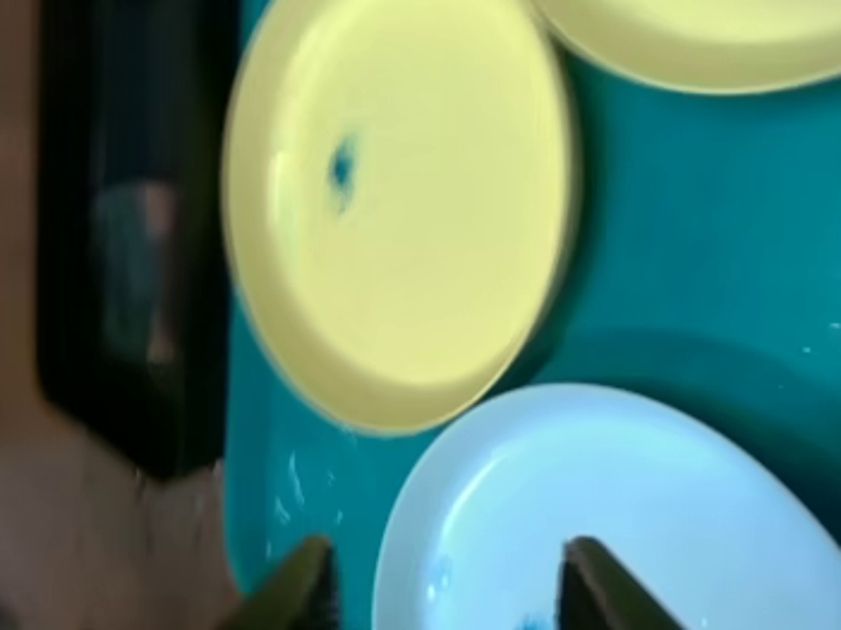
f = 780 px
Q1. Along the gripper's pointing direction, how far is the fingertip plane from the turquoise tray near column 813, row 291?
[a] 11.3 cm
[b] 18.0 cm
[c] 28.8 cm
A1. [a] 11.3 cm

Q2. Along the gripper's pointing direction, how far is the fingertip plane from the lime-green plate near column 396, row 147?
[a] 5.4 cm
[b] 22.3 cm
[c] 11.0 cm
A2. [b] 22.3 cm

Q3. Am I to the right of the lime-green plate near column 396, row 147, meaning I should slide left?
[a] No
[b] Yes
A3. [b] Yes

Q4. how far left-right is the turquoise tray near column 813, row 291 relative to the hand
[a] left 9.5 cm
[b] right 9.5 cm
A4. [b] right 9.5 cm

